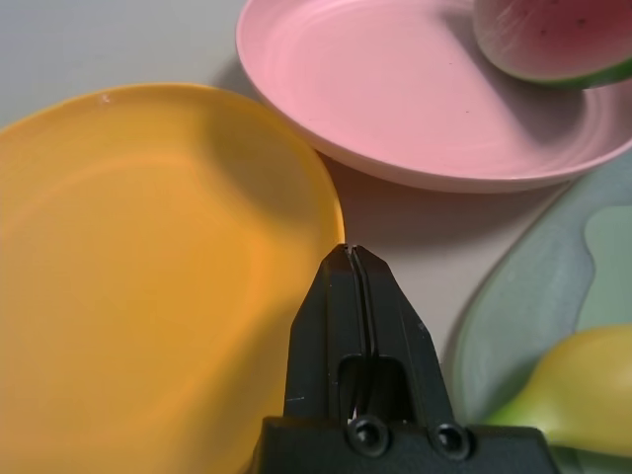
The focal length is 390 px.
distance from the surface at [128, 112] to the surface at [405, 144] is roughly 135 mm
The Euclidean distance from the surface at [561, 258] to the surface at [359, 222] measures 84 mm.
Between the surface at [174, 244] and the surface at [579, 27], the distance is 199 mm.
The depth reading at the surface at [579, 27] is 170 mm.
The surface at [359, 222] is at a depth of 178 mm.
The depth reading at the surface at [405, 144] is 188 mm.
